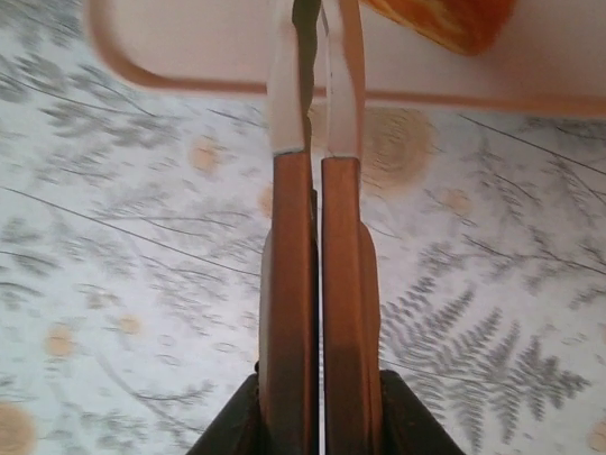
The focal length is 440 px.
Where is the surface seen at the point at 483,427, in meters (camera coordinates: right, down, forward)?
(0.096, 0.107, 0.226)

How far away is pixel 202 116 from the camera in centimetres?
21.4

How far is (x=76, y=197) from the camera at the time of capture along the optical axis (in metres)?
0.224

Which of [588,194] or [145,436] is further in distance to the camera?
[145,436]

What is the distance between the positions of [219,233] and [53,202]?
0.087 m

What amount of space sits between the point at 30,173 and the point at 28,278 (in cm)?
5.5

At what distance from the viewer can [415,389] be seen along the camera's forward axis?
226 millimetres

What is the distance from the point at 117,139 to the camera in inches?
8.59

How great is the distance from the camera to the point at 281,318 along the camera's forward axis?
0.076 metres

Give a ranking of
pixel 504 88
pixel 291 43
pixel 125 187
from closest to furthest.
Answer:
pixel 291 43 < pixel 504 88 < pixel 125 187

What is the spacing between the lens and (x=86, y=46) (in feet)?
0.699

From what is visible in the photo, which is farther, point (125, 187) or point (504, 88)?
point (125, 187)

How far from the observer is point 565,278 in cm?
21.3

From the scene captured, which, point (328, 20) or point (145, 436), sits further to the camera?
point (145, 436)

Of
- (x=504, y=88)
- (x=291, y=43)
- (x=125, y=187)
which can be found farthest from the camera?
(x=125, y=187)

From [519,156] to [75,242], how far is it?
22.5 centimetres

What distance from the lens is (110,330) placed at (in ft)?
0.762

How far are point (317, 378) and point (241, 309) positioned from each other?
0.155 m

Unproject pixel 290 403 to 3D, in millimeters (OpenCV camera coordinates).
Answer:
(-2, 30, 72)

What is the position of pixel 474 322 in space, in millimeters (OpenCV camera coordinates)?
(87, 49, 219)

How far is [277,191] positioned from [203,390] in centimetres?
18.5

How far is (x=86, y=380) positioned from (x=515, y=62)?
0.887 ft

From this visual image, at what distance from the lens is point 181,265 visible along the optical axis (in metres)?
0.225
